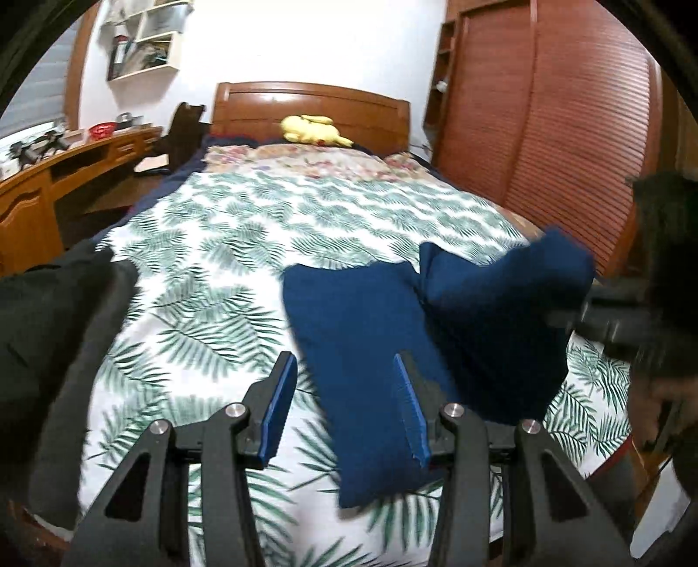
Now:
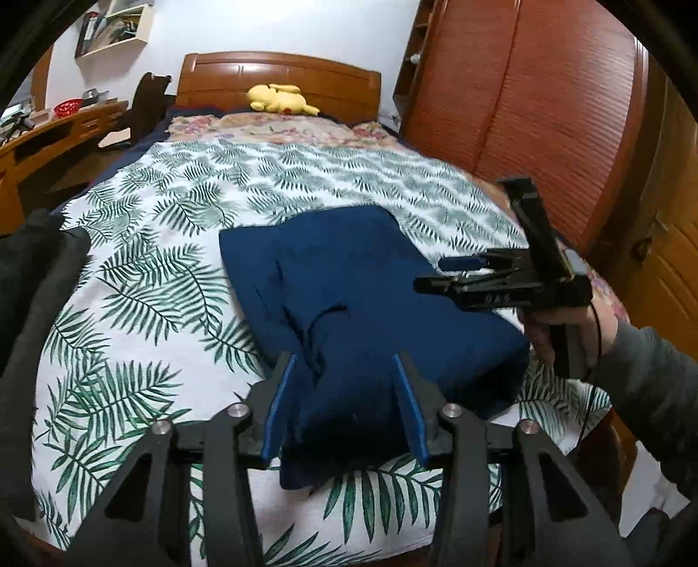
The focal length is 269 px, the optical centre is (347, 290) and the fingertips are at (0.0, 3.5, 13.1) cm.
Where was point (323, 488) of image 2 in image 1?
[369, 508]
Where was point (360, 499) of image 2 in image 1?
[399, 517]
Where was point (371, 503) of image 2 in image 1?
[408, 520]
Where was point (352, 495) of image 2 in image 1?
[392, 514]
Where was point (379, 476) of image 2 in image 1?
[416, 498]
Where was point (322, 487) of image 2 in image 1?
[367, 507]
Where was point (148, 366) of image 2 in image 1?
[209, 400]
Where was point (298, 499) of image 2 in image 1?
[348, 516]
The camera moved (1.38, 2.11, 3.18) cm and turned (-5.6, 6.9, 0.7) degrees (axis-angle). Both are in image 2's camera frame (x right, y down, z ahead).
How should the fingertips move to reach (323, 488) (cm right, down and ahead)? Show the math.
Same point in image 1: (369, 508)
Lens distortion: too large to triangulate
Depth ~ 13.2 cm
Right of the camera ~ -1.4 cm
Down from the camera ~ 12.2 cm
Offset = (right, down, depth) - fingertips = (-1.4, 12.2, 13.2) - (0.0, 3.5, 13.1) = (-1.4, 8.7, 0.1) cm
Would closing now pinch that exact spot? no
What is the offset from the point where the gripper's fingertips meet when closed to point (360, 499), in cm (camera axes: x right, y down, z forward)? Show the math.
Same point in image 1: (399, 517)
Lens distortion: too large to triangulate
Depth ~ 13.2 cm
Right of the camera ~ 0.9 cm
Down from the camera ~ 13.2 cm
Offset = (right, down, depth) - fingertips = (0.9, 13.2, 13.2) - (0.0, 3.5, 13.1) = (0.9, 9.7, 0.1) cm
Would closing now pinch that exact spot? no
